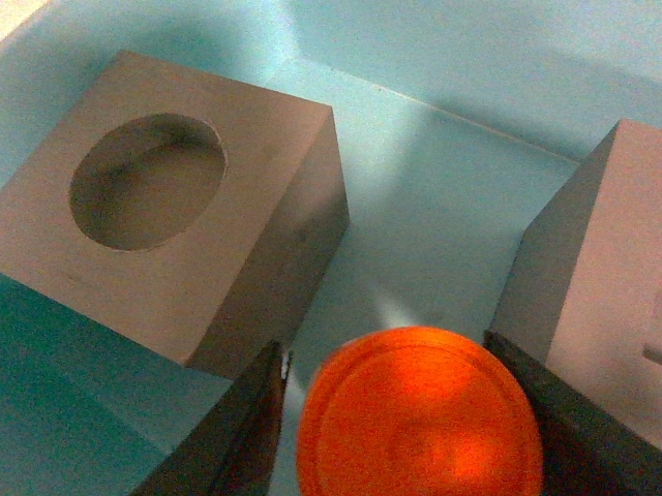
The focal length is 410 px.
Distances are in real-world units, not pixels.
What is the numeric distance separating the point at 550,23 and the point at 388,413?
16.5 centimetres

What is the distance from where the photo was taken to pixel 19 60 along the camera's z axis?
5.17 inches

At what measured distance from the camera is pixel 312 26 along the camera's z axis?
0.745 feet

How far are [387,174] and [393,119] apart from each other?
0.118ft

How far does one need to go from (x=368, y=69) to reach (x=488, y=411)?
0.670ft

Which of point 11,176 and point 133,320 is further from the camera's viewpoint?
point 11,176

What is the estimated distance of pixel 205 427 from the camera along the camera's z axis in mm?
71

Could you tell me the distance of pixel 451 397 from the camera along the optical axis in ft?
0.26

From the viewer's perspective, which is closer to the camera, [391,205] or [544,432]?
[544,432]

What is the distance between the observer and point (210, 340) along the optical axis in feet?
0.35

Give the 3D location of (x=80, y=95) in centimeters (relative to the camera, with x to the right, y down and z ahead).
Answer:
(-9.3, -5.8, 15.1)

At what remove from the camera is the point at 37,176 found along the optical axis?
131 millimetres

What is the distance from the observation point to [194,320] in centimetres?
10.4

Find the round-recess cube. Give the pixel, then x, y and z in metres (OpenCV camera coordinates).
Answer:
(171, 202), at (-0.053, -0.017, 0.136)

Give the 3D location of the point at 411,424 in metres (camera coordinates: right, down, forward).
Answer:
(0.015, 0.033, 0.078)

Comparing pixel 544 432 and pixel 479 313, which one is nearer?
pixel 544 432

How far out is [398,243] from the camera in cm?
19.7

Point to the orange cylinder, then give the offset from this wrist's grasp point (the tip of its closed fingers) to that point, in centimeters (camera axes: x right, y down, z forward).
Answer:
[419, 414], offset (0.9, 0.8, -2.2)

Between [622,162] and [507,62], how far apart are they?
91 millimetres
